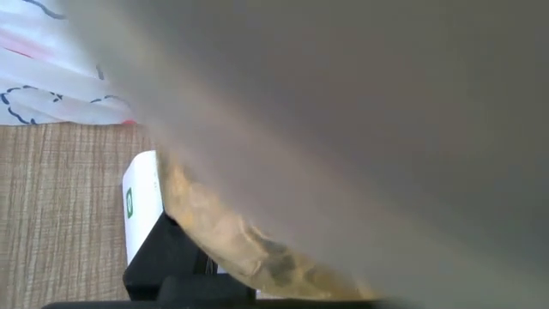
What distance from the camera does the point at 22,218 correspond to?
151mm

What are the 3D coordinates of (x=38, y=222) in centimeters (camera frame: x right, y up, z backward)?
(-13.2, -3.9, -15.3)

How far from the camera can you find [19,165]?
16.0cm

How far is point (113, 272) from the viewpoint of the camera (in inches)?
6.34

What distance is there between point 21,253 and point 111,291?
0.049 m

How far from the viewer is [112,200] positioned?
0.578ft

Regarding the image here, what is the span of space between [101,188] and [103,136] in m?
0.038

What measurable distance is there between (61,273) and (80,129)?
9.0 cm

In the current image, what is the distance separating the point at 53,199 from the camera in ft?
0.529

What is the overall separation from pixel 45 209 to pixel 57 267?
0.110 feet

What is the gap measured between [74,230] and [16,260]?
2.7 centimetres

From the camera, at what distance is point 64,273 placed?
0.493 ft

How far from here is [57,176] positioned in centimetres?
16.7

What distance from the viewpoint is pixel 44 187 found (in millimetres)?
161

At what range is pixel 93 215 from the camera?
0.167 m

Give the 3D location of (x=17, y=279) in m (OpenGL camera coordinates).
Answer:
(-0.132, -0.065, -0.141)

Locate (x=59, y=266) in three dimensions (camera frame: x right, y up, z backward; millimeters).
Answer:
(-118, -62, -150)
